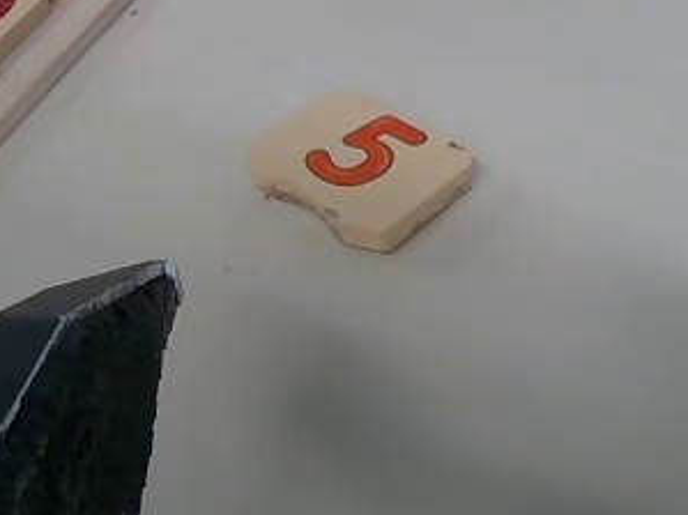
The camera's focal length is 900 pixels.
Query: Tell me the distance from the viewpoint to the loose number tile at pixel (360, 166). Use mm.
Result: Close to 156 mm.
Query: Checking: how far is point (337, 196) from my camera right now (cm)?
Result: 15.2 cm.
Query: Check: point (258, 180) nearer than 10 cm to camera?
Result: nope
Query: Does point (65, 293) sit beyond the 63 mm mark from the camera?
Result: yep
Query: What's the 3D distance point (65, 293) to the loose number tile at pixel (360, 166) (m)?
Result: Looks like 0.078 m.
